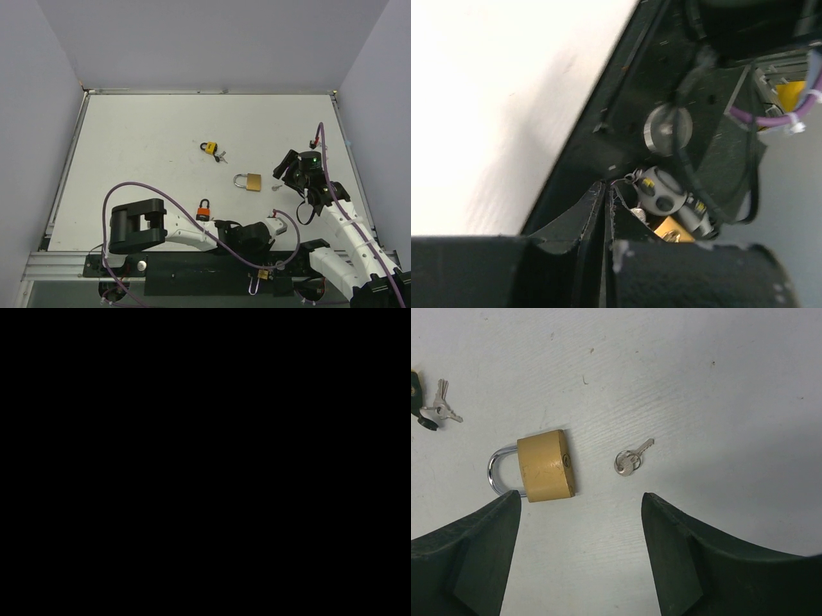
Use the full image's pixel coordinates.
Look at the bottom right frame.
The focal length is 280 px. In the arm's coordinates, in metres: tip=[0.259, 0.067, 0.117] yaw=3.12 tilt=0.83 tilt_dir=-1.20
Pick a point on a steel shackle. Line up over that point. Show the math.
Steel shackle: pixel (491, 469)
Where the gripper would land: (630, 468)
Gap right in the image ~ -0.157 m
Gap up in the image ~ -0.010 m
Image right, in the arm's axes = (cos(yaw), sin(yaw)) = (cos(3.12), sin(3.12)) = (-1.000, 0.022)
Image up, in the arm's axes = (-sin(yaw), cos(yaw)) = (-0.022, -1.000)
Move = gap right * image right + gap up * image up = -0.157 * (-1.000, 0.022) + (-0.010) * (-0.022, -1.000) = (0.157, 0.007) m
Goal = tip + move = (0.259, 0.067) + (0.157, 0.007) = (0.416, 0.074) m
Length of the move = sqrt(0.157**2 + 0.007**2) = 0.157 m
Already lined up (within 0.02 m)? 0.157 >= 0.02, so no
